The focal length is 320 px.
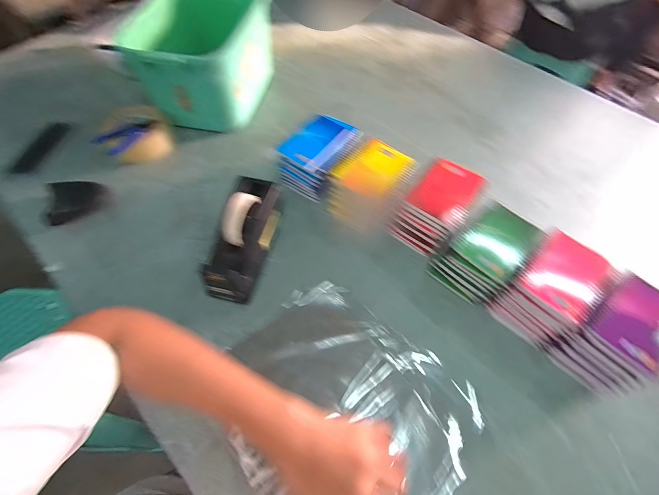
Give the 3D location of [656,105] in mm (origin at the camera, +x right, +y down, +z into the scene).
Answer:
(1643, -715, 1622)

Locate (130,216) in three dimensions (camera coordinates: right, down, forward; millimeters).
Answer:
(-416, -65, 675)

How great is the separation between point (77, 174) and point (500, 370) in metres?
0.950

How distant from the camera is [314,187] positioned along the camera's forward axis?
63.5 centimetres

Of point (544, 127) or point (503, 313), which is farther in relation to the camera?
point (544, 127)

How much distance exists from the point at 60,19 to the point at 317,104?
53.02 inches

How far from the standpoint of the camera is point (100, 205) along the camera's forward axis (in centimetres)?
68.4

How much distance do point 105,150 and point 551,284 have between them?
90.2cm

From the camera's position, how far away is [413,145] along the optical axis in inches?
30.37

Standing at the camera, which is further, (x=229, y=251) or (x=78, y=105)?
(x=78, y=105)

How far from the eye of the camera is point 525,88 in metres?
0.854

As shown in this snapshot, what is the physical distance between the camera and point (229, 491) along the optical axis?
0.441m

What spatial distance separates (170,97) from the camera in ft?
2.359

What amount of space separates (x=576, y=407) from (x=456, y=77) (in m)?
0.828

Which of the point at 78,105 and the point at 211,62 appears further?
the point at 78,105

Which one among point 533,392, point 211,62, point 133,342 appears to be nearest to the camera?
point 133,342

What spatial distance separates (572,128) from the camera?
76.1cm

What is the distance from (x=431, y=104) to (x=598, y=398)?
2.386 feet

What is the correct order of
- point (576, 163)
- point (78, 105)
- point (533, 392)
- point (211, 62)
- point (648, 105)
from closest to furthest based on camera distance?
point (533, 392) → point (211, 62) → point (576, 163) → point (78, 105) → point (648, 105)

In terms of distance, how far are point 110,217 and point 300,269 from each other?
0.430m

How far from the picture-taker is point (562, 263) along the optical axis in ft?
1.597

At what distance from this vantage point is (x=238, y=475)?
44.7 cm

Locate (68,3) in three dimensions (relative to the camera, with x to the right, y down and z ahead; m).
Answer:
(-1.094, -1.021, 1.349)
